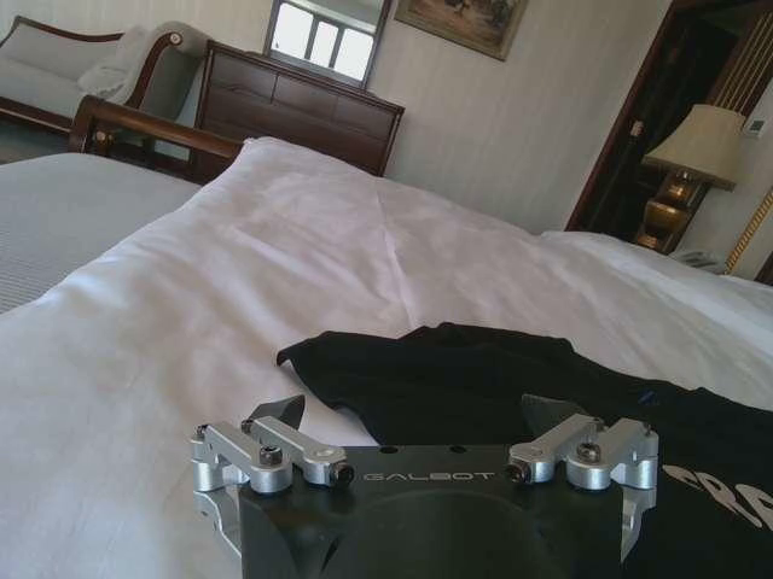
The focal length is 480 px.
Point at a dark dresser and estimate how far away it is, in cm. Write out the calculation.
Pixel: (254, 95)
Opposite edges: (203, 84), (393, 141)
Size in the image = sqrt((393 - 203)^2 + (141 - 84)^2) = 198 px
Physical size: about 111.6 cm
Distance from the camera = focal length * physical size / size in the image = 480 * 111.6 / 198 = 270.5 cm
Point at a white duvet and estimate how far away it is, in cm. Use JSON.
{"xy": [157, 340], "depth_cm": 30.8}
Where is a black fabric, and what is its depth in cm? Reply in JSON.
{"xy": [443, 385], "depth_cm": 35.4}
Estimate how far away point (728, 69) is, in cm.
250.4
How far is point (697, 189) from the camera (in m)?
2.44
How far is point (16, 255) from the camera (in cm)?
69.7
